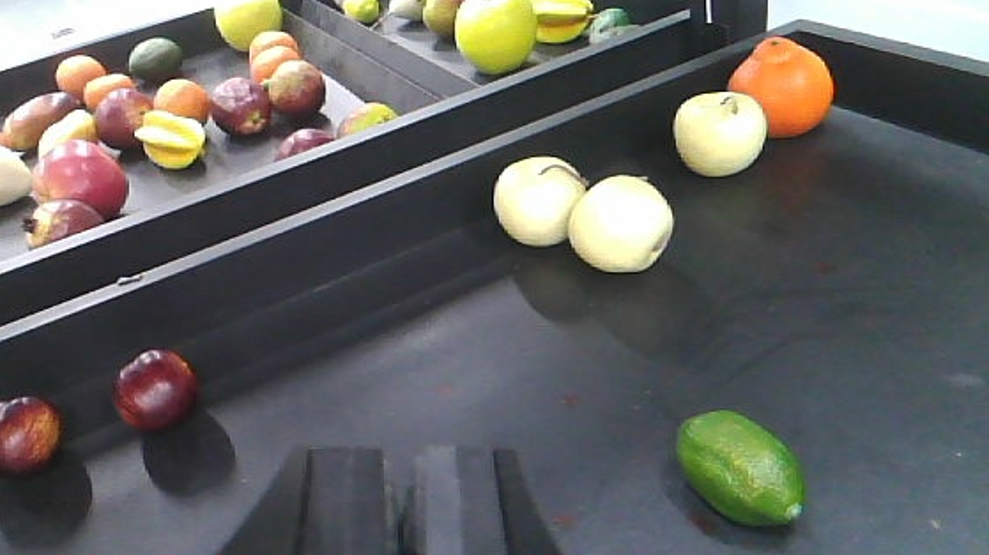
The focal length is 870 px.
The real width of the green fruit @ (738, 467) is roughly 55 millimeters.
Looking at the green fruit @ (738, 467) and the orange @ (782, 75), the one further back is the orange.
